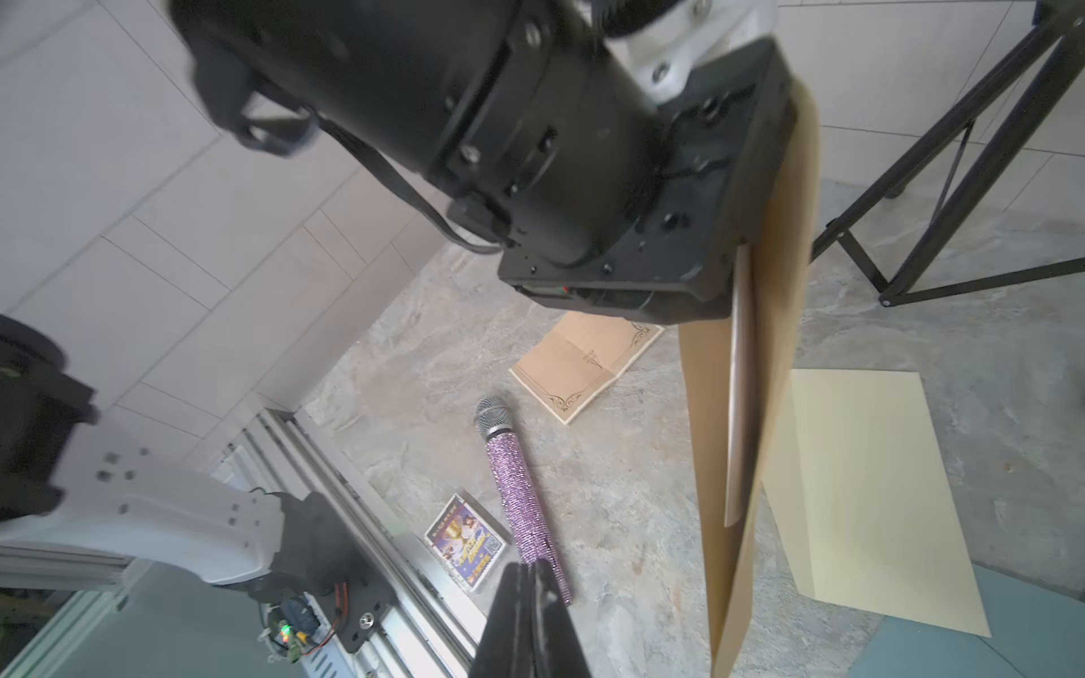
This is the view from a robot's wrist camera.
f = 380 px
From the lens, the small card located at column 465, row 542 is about 0.438 m away.
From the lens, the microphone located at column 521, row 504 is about 0.420 m away.
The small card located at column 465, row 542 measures 0.085 m across.
